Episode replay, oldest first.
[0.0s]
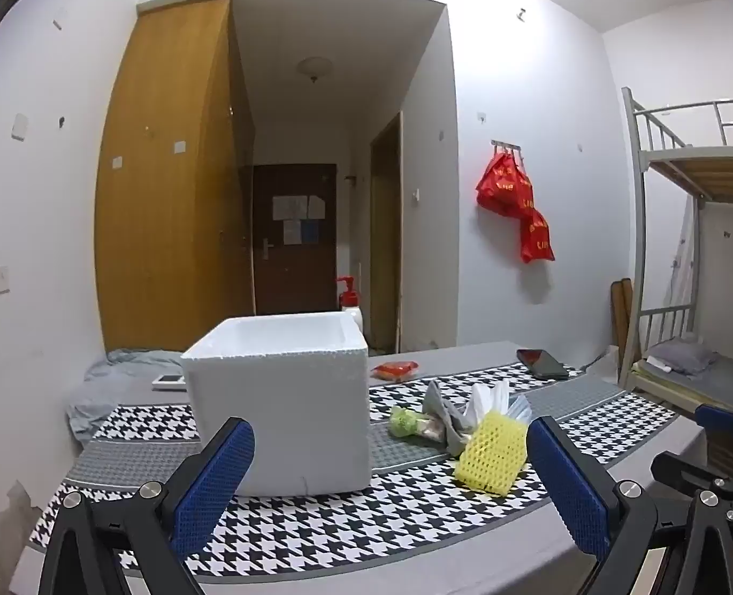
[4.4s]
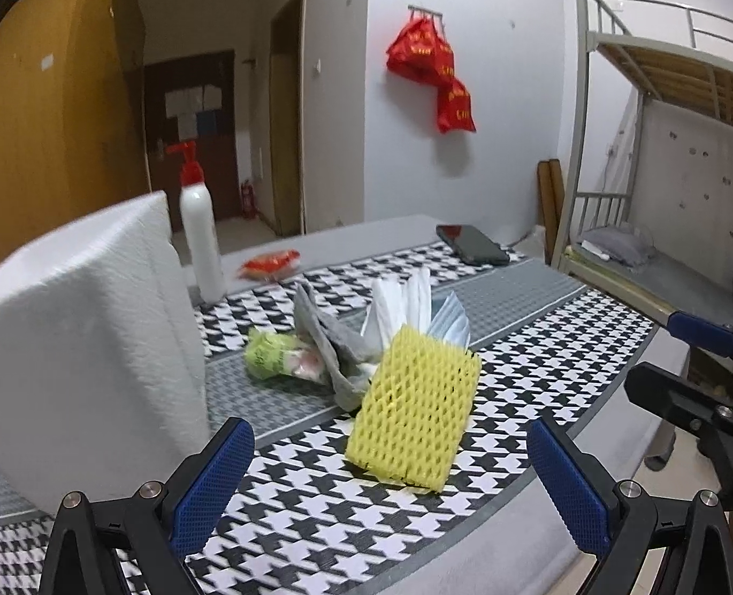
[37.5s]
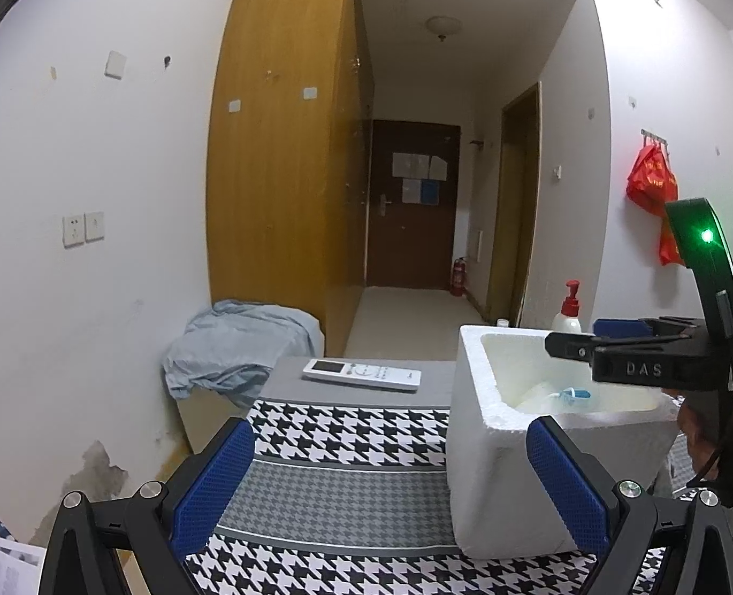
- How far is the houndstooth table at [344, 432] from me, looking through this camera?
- Relative to the camera, the houndstooth table at [344, 432] sits at a depth of 40 cm.
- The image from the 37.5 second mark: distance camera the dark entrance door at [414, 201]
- The depth of the dark entrance door at [414, 201] is 377 cm.
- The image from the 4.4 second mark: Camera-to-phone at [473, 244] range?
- The estimated depth of the phone at [473, 244] from the camera is 51 cm.
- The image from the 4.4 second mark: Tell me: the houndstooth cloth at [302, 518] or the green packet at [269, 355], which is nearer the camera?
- Looking at the houndstooth cloth at [302, 518] and the green packet at [269, 355], what sits nearer the lens is the houndstooth cloth.
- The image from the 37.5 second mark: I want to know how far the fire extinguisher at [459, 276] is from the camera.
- Looking through the camera, the fire extinguisher at [459, 276] is about 379 cm away.
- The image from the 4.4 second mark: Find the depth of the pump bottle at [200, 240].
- The distance from the camera to the pump bottle at [200, 240] comes out to 35 cm.
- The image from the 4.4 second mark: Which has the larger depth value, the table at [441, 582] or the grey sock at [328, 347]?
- Of the table at [441, 582] and the grey sock at [328, 347], the one sitting further away is the grey sock.
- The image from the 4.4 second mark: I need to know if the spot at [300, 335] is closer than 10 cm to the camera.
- no
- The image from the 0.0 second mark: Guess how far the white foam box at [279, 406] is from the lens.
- The white foam box at [279, 406] is at a depth of 28 cm.
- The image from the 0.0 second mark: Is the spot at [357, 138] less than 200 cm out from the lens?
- no
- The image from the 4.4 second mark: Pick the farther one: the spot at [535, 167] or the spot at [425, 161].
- Comparing the spot at [535, 167] with the spot at [425, 161], the object at greater depth is the spot at [535, 167].
